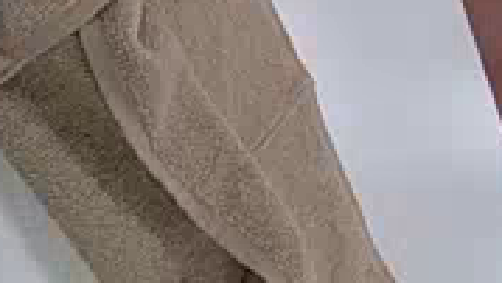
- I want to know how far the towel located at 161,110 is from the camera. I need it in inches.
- Looks like 9.3 in.
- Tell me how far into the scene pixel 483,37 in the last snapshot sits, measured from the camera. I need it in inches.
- 107.3 in.
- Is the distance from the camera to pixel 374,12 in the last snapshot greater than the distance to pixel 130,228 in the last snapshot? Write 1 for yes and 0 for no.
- 1
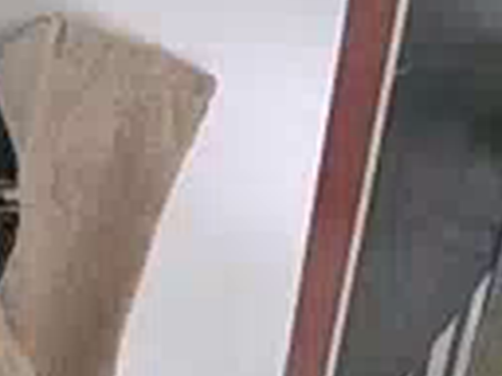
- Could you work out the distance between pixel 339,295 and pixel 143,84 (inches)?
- I get 124.1 in.
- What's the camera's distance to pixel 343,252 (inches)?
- Looks like 132.7 in.
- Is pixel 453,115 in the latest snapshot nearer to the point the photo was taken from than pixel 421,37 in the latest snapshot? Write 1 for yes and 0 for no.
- 0
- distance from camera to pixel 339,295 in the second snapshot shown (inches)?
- About 138.3 in.
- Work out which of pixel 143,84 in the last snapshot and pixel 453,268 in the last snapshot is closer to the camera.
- Pixel 143,84 in the last snapshot sits closer.
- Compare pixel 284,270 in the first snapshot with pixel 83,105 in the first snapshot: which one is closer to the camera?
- Looks like pixel 83,105 in the first snapshot.
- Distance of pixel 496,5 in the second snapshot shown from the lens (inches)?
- Pixel 496,5 in the second snapshot shown sits about 172.1 in away.
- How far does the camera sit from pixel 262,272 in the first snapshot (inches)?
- Its depth is about 10.5 in.
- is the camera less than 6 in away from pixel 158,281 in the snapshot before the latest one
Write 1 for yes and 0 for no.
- 0
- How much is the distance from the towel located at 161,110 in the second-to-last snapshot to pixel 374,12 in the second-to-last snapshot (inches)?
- I'd say 8.9 in.
